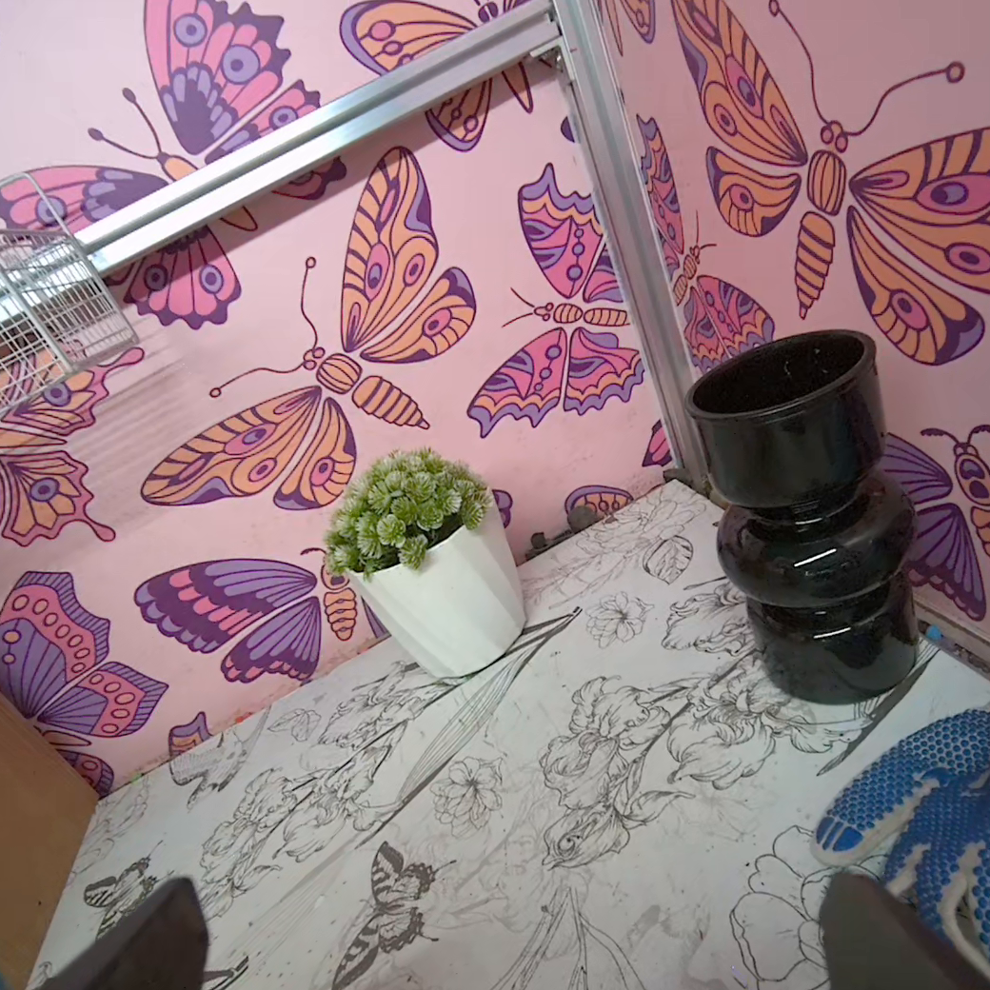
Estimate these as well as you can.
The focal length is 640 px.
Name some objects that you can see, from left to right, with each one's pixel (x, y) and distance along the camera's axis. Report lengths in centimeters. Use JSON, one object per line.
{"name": "potted green plant", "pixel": [421, 538], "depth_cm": 47.3}
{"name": "black vase", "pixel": [817, 540], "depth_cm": 33.7}

